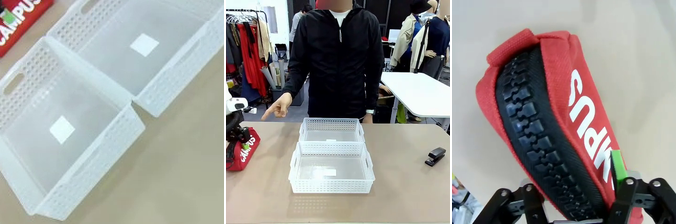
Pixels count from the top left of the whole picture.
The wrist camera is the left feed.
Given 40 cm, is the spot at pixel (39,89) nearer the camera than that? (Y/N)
N
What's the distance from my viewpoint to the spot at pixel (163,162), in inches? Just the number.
20.8
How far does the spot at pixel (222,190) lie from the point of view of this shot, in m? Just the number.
0.462
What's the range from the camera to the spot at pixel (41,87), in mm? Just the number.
748
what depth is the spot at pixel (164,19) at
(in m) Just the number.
0.677
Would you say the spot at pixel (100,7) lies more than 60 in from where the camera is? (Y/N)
N
